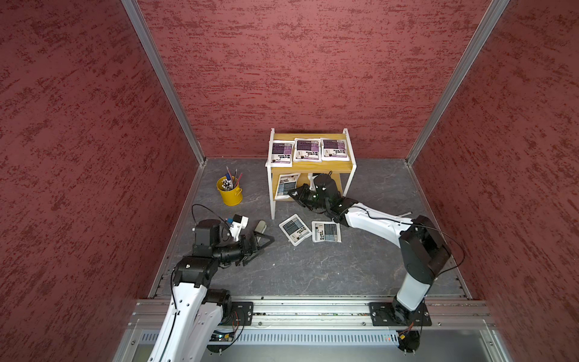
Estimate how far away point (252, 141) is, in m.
1.180
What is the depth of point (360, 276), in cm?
84.3
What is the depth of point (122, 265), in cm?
70.9
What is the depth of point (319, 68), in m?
0.874
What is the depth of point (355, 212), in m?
0.618
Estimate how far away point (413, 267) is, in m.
0.492
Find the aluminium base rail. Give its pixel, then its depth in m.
(269, 314), 0.766 m
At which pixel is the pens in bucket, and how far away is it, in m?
(227, 183), 0.902 m
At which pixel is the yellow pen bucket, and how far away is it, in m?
(234, 197), 0.997 m
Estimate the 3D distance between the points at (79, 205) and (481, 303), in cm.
131.0
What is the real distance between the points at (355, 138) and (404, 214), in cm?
45.1
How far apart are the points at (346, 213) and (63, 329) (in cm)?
76.2
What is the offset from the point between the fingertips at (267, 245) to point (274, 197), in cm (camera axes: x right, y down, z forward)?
0.4, -14.1, 15.7
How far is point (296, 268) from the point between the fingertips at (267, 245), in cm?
22.5
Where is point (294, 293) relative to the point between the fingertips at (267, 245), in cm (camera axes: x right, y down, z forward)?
8.5, 20.5, 9.4
